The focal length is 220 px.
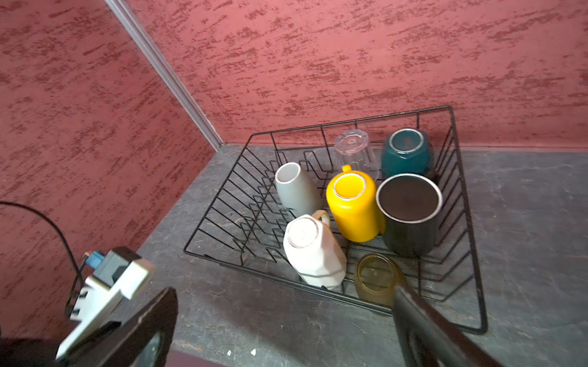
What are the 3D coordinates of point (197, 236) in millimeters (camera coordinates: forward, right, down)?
(609, -271, 137)

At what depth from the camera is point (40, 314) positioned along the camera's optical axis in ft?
1.805

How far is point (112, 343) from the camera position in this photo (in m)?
0.066

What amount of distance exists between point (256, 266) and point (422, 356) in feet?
1.428

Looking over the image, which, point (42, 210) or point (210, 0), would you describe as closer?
point (210, 0)

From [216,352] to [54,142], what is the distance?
0.620 meters

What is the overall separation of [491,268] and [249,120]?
0.679 metres

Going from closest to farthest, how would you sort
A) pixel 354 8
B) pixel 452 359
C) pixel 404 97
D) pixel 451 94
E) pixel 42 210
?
1. pixel 452 359
2. pixel 354 8
3. pixel 451 94
4. pixel 404 97
5. pixel 42 210

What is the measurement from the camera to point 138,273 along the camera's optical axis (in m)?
0.226

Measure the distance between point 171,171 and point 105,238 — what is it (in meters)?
0.274

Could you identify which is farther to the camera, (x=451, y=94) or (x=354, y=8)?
(x=451, y=94)

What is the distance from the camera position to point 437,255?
373 millimetres

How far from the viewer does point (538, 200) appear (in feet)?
1.219

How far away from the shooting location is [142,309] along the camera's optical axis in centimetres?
7.9

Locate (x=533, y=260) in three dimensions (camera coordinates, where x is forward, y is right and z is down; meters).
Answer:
(0.329, 0.329, 0.098)

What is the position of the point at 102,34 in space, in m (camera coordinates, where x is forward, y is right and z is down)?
(0.580, -0.543, -0.396)

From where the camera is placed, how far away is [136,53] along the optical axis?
656mm

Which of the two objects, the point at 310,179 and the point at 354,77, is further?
the point at 354,77

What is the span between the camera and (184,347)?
1.406ft

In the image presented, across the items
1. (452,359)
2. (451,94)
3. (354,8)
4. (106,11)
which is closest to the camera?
(452,359)

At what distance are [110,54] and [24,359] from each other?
27.94 inches

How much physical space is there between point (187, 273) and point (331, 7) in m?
0.623

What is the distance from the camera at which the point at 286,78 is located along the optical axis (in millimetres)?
555
